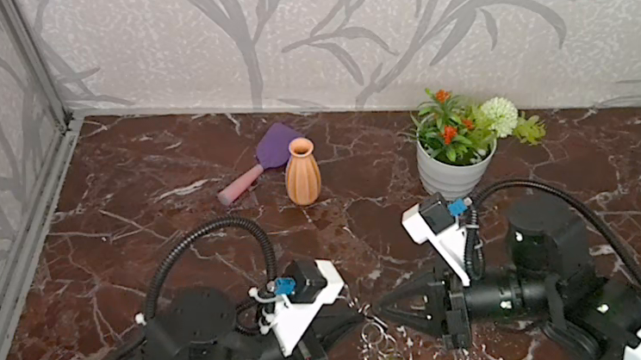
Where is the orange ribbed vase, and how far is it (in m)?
(303, 180), 1.034 m
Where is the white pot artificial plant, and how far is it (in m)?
(455, 140), 0.989 m
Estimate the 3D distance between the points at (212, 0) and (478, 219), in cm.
66.0
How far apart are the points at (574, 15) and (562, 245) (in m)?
0.680
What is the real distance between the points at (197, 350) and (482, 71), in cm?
86.3
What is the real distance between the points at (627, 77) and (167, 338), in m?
1.038
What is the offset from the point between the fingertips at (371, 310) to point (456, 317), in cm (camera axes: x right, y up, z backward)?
7.9, 0.6, 5.9
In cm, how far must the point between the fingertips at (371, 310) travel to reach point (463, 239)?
12.7
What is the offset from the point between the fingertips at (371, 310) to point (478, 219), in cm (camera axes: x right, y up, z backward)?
10.5, 10.1, 4.1
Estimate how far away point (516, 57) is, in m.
1.186
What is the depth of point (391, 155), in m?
1.168
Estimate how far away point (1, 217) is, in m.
1.076
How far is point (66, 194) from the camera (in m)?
1.115
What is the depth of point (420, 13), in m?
1.108
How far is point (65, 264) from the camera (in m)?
1.021
